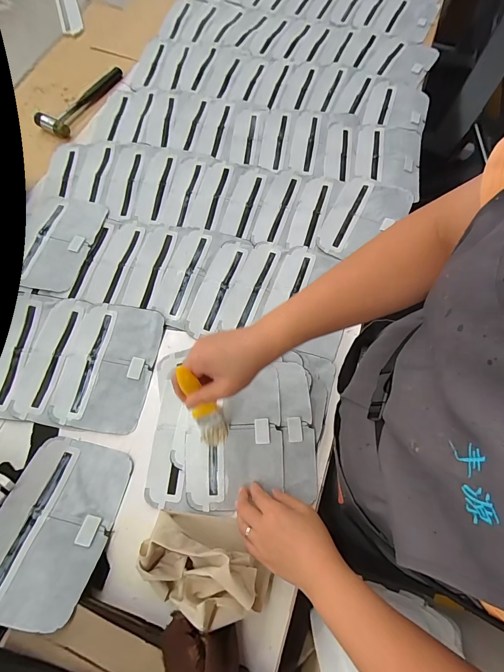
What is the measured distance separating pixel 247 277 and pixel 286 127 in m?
0.369

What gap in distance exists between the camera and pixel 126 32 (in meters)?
0.829

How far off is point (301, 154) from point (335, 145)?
7.5 centimetres

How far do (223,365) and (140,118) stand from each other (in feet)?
2.098

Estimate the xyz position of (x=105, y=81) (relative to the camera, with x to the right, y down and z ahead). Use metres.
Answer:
(-0.333, -0.579, 0.750)

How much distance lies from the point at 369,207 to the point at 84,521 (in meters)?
0.664

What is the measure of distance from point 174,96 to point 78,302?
516mm

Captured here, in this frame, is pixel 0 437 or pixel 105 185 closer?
pixel 0 437

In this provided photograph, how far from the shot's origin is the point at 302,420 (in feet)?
1.491

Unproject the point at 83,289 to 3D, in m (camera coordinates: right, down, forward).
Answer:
(-0.281, -0.078, 0.548)

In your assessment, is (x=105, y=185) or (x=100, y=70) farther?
(x=100, y=70)

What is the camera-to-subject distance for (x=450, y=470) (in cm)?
17.8

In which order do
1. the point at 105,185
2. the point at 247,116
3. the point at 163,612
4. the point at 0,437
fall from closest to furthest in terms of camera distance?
the point at 163,612 → the point at 0,437 → the point at 105,185 → the point at 247,116

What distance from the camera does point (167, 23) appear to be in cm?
82.8

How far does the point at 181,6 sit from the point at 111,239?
73.7cm

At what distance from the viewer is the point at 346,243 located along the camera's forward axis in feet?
1.937

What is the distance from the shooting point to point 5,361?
498mm

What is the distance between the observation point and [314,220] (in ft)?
1.972

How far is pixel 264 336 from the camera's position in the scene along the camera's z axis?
33.2cm

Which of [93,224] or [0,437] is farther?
[93,224]

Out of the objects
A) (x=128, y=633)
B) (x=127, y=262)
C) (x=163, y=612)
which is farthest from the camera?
(x=127, y=262)

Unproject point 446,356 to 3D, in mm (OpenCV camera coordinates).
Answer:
(119, 12, 202)

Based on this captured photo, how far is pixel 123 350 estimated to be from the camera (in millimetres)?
511
